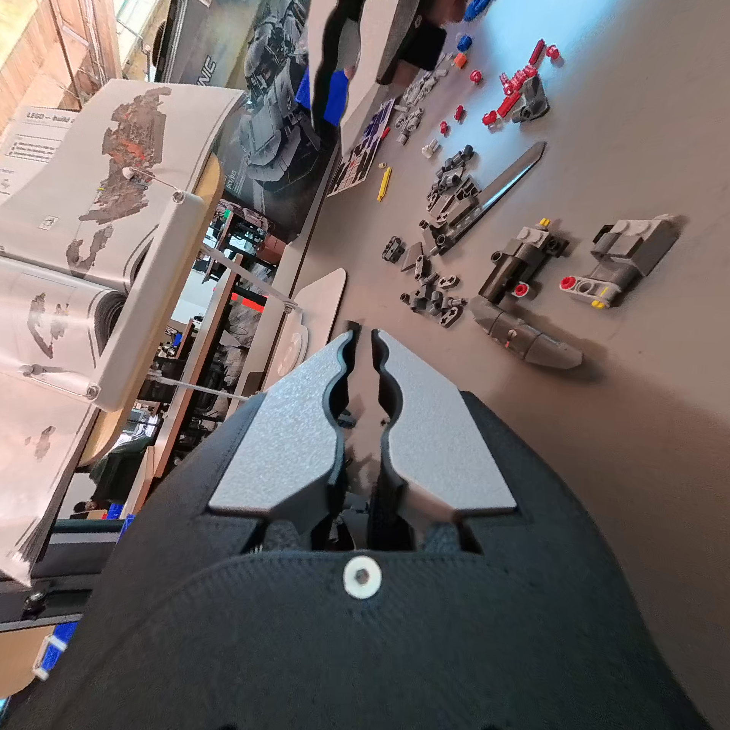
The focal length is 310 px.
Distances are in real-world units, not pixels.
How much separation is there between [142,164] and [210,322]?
1459 millimetres

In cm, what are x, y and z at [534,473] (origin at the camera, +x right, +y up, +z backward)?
(3.9, -2.5, -7.0)

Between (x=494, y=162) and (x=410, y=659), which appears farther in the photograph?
(x=494, y=162)

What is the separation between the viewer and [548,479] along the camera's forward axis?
69 millimetres

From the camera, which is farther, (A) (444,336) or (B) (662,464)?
(A) (444,336)

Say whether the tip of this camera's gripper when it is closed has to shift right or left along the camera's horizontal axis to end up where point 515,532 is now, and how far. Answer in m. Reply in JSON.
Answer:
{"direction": "right", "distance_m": 0.029}

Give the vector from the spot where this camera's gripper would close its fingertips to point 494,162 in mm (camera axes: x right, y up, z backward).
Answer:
(92, 128, -66)

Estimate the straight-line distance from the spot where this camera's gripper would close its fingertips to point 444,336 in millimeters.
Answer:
72

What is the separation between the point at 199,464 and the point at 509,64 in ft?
1.133

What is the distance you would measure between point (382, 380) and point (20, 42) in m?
6.708

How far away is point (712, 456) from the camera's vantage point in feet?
0.305

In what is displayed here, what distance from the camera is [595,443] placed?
117 millimetres

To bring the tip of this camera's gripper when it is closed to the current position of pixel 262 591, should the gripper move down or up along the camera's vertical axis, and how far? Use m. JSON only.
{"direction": "down", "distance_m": 0.051}

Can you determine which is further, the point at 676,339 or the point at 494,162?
the point at 494,162

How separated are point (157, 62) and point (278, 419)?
1053 millimetres

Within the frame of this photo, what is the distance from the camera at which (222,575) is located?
4.9 cm

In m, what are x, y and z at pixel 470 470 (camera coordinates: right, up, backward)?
(0.024, -0.024, -0.071)

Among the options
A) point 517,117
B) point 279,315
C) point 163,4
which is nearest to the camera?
point 517,117

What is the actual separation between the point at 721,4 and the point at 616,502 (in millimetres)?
215

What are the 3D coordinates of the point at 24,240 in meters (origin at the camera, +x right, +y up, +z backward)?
(-0.333, 0.122, -0.299)

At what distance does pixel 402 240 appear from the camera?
0.938 ft

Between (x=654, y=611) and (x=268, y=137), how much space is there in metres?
0.733

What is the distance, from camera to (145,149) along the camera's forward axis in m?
0.322

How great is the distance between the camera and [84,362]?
0.269m

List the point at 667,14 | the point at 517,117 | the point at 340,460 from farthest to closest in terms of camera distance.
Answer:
the point at 517,117, the point at 667,14, the point at 340,460

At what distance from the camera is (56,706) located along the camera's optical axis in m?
0.040

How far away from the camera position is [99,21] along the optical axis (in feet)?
13.517
